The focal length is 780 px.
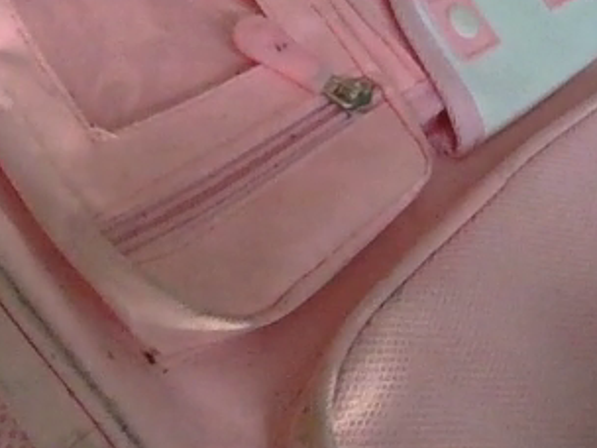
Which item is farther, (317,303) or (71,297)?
(317,303)

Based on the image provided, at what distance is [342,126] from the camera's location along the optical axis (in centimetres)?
23.1

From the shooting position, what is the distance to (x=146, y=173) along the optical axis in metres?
0.20

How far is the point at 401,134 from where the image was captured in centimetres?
23.9

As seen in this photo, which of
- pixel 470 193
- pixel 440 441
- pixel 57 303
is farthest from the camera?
pixel 470 193

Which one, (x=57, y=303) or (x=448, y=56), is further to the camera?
(x=448, y=56)

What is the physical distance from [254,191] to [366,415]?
6.5cm

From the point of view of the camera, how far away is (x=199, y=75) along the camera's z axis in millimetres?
218

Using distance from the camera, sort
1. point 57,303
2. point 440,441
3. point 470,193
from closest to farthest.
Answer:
point 57,303 < point 440,441 < point 470,193

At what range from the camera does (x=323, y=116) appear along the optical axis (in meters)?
0.23

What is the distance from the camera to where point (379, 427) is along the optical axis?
7.48 inches

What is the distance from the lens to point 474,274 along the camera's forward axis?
0.23m

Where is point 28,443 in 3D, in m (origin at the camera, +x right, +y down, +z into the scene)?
(-0.056, 0.045, 0.163)

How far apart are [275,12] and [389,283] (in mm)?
90

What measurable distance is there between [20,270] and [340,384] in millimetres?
79

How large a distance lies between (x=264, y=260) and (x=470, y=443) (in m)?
0.07

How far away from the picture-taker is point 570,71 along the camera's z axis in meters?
0.28

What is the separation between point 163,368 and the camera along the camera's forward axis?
0.18 metres

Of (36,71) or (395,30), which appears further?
(395,30)

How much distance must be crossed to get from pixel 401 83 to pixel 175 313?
4.42 inches

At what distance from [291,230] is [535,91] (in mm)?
116

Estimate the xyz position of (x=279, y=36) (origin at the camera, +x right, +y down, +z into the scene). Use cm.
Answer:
(-0.6, -5.7, 23.3)

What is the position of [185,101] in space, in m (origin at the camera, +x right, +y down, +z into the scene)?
(-0.031, -0.034, 0.213)
